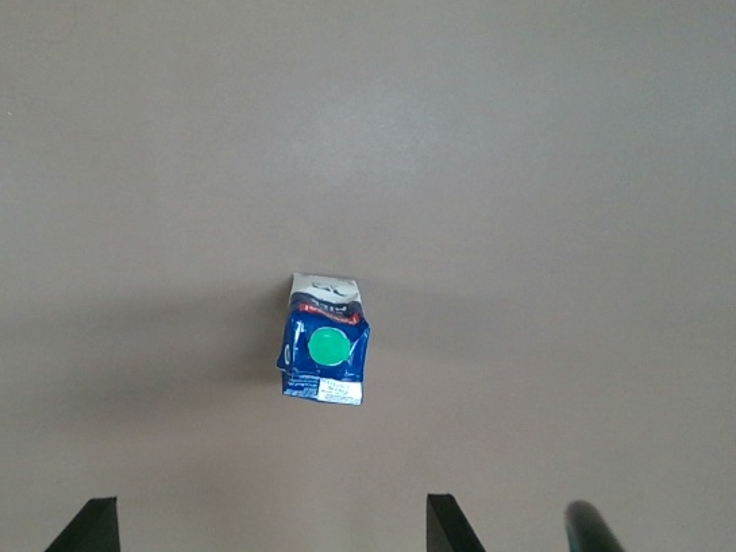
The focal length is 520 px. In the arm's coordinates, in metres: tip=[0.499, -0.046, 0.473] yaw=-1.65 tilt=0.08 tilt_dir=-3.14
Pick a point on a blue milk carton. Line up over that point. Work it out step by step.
Blue milk carton: pixel (327, 344)
Going straight down, the gripper lands at: (288, 317)
Offset right in the picture: about 0.032 m
Offset up in the picture: about -0.019 m
Picture right, in the arm's axes = (cos(yaw), sin(yaw)) = (cos(-1.65), sin(-1.65)) = (-0.079, -0.997)
Picture up, in the arm's axes = (-sin(yaw), cos(yaw)) = (0.997, -0.079)
Move = offset right * picture right + offset up * picture up = 0.032 * (-0.079, -0.997) + (-0.019) * (0.997, -0.079) = (-0.021, -0.030) m
Target = tip + move = (0.499, -0.046) + (-0.021, -0.030) = (0.478, -0.076) m
Length of the move = sqrt((-0.021)^2 + (-0.030)^2) = 0.037 m
Lined up before moving (within 0.02 m)? 0.037 >= 0.02, so no
